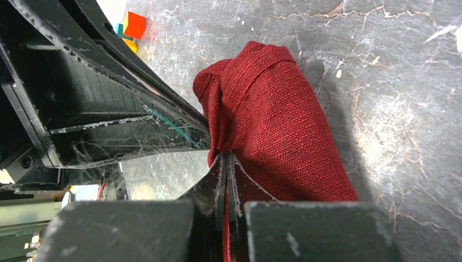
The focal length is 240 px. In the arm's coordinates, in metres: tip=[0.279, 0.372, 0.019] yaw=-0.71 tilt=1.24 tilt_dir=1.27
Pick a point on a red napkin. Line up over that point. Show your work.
Red napkin: pixel (263, 113)
Going straight down, the gripper lands at: (243, 159)
Offset right in the image ≈ 0.042 m
Offset up in the image ≈ 0.020 m
Image right, in the arm's axes = (cos(yaw), sin(yaw)) = (cos(-0.71), sin(-0.71)) = (0.758, -0.652)
Image up, in the arm's axes = (-sin(yaw), cos(yaw)) = (0.652, 0.758)
Move = offset right × image right + offset up × image up = 0.042 × (0.758, -0.652) + 0.020 × (0.652, 0.758) = (0.045, -0.012) m
New position = tip + move = (0.279, 0.372) + (0.045, -0.012) = (0.324, 0.360) m
Length of the move = √(0.045² + (-0.012)²) = 0.047 m
Lined up already (within 0.02 m)? 0.047 ≥ 0.02, so no
